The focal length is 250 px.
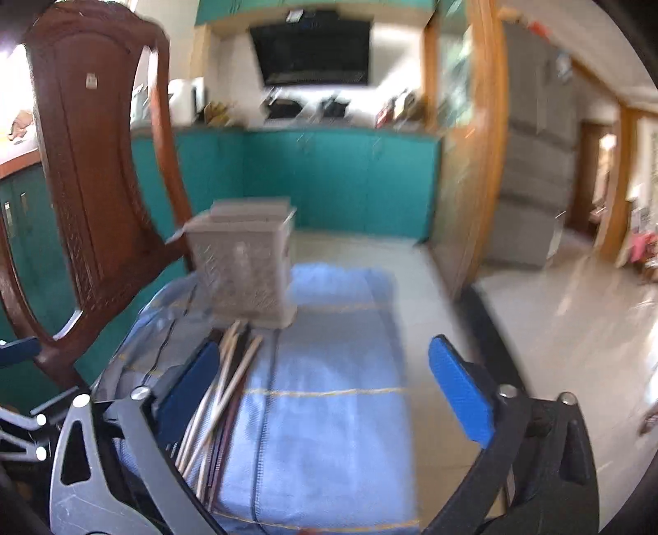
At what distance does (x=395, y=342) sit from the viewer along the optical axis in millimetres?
325

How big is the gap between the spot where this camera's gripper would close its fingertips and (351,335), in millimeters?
224

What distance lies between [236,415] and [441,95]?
1.99 meters

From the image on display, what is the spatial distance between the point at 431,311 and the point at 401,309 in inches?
5.59

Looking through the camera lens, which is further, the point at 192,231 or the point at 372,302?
the point at 372,302

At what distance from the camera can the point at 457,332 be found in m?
0.95

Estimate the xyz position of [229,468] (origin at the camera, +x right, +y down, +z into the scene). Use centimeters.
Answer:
(-9.0, 18.9, 16.8)

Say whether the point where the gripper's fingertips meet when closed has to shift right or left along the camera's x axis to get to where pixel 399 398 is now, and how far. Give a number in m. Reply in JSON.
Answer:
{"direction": "right", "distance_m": 0.080}

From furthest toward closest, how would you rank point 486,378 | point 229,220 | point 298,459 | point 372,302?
point 372,302, point 229,220, point 298,459, point 486,378

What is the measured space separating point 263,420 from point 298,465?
0.207 ft

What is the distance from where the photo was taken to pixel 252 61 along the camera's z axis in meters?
1.60

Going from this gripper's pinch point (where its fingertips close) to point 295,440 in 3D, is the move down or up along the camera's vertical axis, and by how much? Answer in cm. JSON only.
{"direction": "down", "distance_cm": 13.3}

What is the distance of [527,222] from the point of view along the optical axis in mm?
1300

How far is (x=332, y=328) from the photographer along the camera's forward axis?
357mm

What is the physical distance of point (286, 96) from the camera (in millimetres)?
1461

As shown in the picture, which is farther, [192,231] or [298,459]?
[192,231]

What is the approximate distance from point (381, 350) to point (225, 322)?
9.08 inches

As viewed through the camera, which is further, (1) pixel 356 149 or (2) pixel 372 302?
(1) pixel 356 149

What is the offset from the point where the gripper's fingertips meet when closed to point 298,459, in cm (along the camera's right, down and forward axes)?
(-2.7, 14.3, 5.7)

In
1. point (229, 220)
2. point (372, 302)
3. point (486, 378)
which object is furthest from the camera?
point (372, 302)

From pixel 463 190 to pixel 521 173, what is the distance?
0.61m

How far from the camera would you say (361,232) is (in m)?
1.72

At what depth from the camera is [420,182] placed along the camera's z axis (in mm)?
1495

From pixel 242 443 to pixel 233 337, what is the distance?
0.16 m

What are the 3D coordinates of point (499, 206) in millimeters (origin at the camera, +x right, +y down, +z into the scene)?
(1098, -383, 1304)

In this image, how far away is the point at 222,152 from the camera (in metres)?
1.25

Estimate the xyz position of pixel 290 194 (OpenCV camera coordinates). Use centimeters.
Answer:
(-24.1, -49.2, 165.9)
